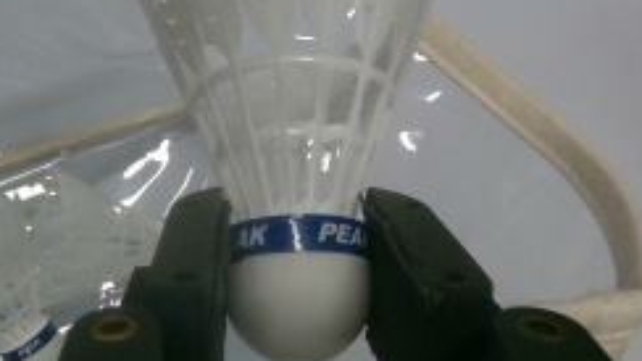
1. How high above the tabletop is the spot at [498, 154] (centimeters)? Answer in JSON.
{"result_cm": 0.0}
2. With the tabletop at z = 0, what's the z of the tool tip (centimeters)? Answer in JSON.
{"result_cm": 19.1}
